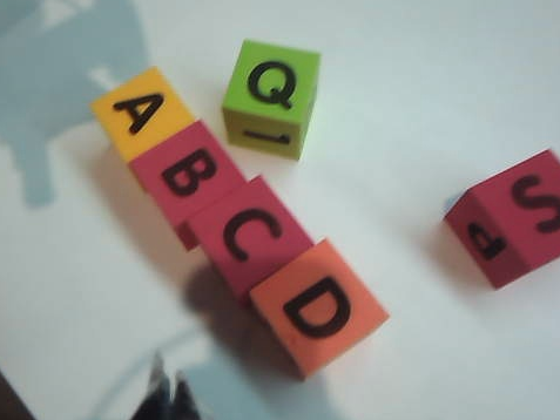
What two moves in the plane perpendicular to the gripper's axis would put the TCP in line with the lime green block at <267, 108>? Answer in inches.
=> right 1.2, then down 1.7
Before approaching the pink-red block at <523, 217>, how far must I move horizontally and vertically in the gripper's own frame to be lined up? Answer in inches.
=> right 6.2, then down 2.9
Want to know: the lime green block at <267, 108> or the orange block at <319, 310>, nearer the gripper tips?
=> orange block
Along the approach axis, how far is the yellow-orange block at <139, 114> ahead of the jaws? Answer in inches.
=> 9.2
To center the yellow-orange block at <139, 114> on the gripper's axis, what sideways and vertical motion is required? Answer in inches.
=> left 1.8, then down 1.9
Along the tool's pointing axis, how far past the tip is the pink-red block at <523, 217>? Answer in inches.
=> 6.4
